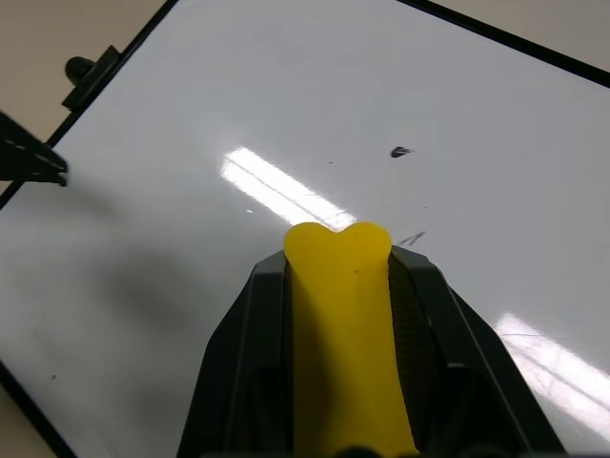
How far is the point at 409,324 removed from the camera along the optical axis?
0.07m

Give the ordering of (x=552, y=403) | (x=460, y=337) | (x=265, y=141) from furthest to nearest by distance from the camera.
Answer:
(x=265, y=141), (x=552, y=403), (x=460, y=337)

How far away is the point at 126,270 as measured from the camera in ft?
0.45

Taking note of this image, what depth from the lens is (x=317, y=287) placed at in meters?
0.09

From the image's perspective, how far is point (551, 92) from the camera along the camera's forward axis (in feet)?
0.43

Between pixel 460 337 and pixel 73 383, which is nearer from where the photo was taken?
pixel 460 337

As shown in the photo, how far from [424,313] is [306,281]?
3.1 cm

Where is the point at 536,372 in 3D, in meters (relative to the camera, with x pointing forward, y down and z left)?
(0.106, 0.041, -0.067)

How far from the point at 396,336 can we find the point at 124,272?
0.10 metres

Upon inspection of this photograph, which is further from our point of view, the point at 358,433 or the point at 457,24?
the point at 457,24

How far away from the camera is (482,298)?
0.374 feet

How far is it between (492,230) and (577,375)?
1.83 inches

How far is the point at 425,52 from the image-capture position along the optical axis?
14.2 cm

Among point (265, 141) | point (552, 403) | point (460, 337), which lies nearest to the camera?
point (460, 337)

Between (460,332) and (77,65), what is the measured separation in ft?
0.66

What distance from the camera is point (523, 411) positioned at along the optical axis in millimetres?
56

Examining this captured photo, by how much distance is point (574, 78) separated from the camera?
13.1 cm

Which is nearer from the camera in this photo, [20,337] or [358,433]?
[358,433]

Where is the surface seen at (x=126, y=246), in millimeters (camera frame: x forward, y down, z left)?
(140, 7, 65)

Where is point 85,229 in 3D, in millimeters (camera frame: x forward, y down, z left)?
(145, 0, 84)

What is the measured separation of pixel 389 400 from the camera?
81 mm

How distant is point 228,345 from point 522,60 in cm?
14.3

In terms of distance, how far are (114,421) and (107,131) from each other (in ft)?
0.37
